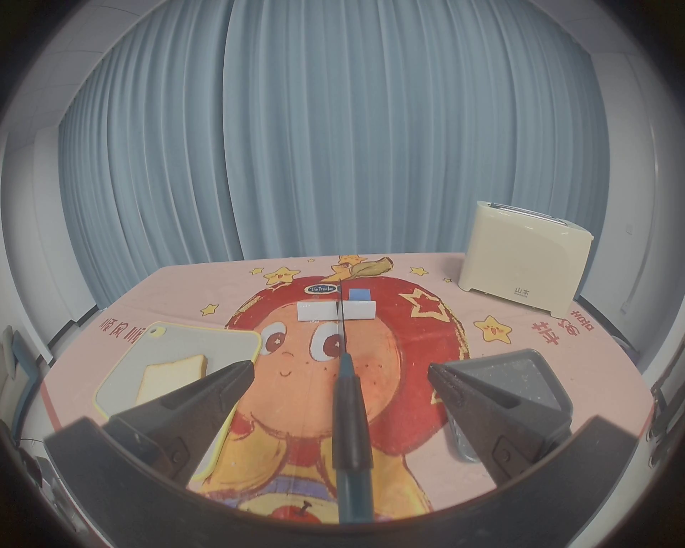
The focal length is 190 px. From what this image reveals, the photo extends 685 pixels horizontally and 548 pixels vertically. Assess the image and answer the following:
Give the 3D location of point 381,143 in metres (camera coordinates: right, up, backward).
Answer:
(0.183, 0.606, -0.743)

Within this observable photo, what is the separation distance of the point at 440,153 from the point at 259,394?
1.099 meters

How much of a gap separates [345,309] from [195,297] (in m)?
0.332

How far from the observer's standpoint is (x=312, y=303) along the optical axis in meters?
0.266

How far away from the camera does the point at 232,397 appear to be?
0.234 ft

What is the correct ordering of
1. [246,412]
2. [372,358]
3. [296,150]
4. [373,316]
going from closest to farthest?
[246,412] < [372,358] < [373,316] < [296,150]

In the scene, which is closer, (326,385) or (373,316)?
(326,385)

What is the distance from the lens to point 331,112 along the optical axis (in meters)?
0.689

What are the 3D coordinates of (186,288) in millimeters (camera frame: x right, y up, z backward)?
(-384, -38, -371)

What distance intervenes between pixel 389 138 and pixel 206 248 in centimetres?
116.7

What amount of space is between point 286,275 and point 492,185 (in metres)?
1.157

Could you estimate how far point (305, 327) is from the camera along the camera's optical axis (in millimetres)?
259

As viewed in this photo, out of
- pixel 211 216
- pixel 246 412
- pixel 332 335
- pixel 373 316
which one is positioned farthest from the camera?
pixel 211 216

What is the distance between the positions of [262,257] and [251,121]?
733 mm

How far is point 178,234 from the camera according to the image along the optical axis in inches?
37.25

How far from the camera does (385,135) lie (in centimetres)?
72.4

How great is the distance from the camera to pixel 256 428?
13.4 centimetres

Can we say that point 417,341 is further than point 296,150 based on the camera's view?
No

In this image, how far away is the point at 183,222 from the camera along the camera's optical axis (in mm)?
908

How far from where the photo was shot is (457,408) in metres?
0.066

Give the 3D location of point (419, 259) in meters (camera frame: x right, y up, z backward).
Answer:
(0.192, 0.035, -0.443)

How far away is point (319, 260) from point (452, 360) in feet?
1.193

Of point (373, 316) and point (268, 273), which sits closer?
point (373, 316)
